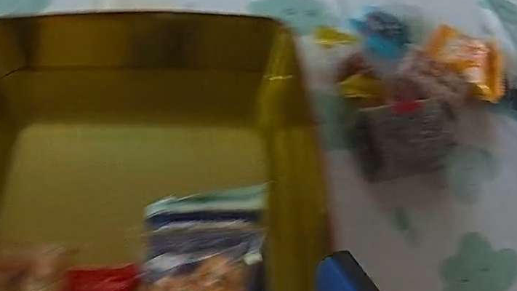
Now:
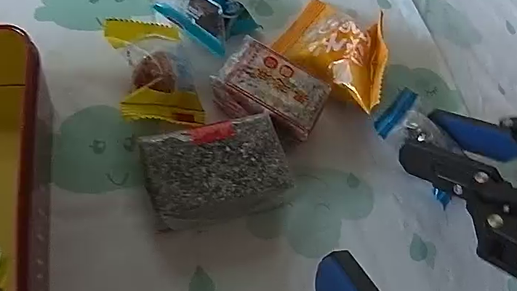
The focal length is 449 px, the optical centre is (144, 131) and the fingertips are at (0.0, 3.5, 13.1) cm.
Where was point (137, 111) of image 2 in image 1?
[354, 91]
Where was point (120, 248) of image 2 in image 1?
[345, 192]
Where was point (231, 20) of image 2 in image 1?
[398, 33]
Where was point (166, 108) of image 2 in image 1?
[370, 92]
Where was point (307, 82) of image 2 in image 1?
[454, 79]
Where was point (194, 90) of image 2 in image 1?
[385, 80]
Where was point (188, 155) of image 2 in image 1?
[397, 121]
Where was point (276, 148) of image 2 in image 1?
[445, 120]
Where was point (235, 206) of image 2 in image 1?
[420, 162]
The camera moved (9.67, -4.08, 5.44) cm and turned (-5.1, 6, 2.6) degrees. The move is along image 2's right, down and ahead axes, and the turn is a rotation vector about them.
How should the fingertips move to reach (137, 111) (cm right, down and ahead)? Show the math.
In image 1: (354, 91)
Lens distortion: too large to triangulate
Depth ≈ 19.3 cm
Right of the camera = (x − centre x) × depth / focal length = (137 − 144) × 19.3 / 449 = -0.3 cm
Down from the camera = (y − centre y) × depth / focal length = (111 − 131) × 19.3 / 449 = -0.9 cm
Offset = (right, down, depth) − fingertips = (-0.3, -0.9, 19.3) − (0.0, 3.5, 13.1) = (-0.3, -4.4, 6.2) cm
Would closing now pinch that exact spot? no
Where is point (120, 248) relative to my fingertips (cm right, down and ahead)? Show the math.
In image 1: (345, 192)
Lens distortion: too large to triangulate
Depth ≈ 18.5 cm
Right of the camera ≈ -1.0 cm
Down from the camera ≈ 5.0 cm
Offset = (right, down, depth) − fingertips = (-1.0, 5.0, 18.5) − (0.0, 3.5, 13.1) = (-1.0, 1.5, 5.4) cm
Would closing now pinch that exact spot? no
